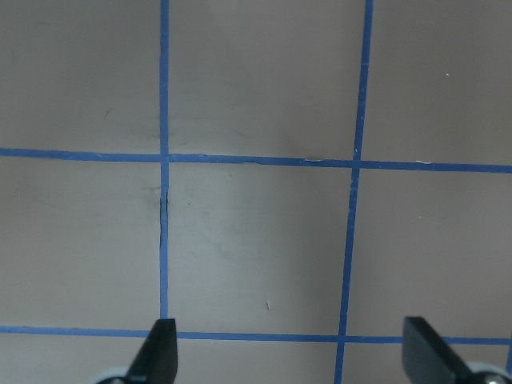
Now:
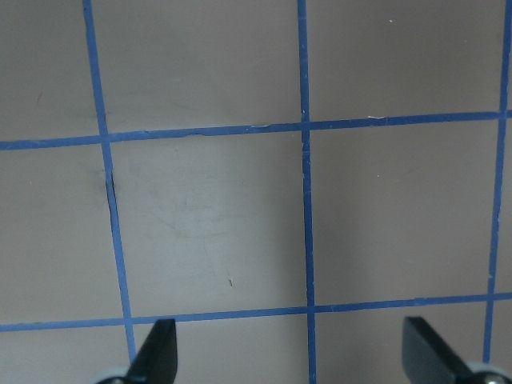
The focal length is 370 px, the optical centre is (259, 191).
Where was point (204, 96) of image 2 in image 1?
[264, 127]
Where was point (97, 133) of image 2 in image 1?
[158, 152]
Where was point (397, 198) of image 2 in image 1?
[435, 240]
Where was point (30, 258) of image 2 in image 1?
[77, 264]
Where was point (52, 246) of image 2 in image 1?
[100, 256]
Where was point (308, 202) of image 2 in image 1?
[351, 235]
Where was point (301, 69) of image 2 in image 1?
[358, 110]
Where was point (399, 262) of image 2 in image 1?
[431, 301]
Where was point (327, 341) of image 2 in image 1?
[354, 371]
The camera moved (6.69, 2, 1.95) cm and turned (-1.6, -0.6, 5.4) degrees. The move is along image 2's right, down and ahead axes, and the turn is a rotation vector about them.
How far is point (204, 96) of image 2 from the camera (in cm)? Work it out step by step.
Same point in image 1: (264, 127)
Lens distortion: small
Without the rotation = (264, 127) rotated by (1.6, 0.6, -5.4) degrees = (261, 116)
Parallax in x = 261 - 204 = 57 px
Pixels from centre = 261 - 259 = 2 px
Depth = (focal length * move right - pixels from centre * move ahead) / parallax = (370 * 6.69 - 2 * 1.95) / 57 = (2475.3 - 3.9) / 57 = 2471.4 / 57 = 43.4 cm
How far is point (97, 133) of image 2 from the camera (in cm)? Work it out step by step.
Same point in image 1: (158, 152)
Lens distortion: small
Without the rotation = (158, 152) rotated by (1.6, 0.6, -5.4) degrees = (158, 151)
Parallax in x = 158 - 97 = 61 px
Pixels from centre = 158 - 259 = -101 px
Depth = (focal length * move right - pixels from centre * move ahead) / parallax = (370 * 6.69 - (-101) * 1.95) / 61 = (2475.3 - (-196.95)) / 61 = 2672.25 / 61 = 43.8 cm
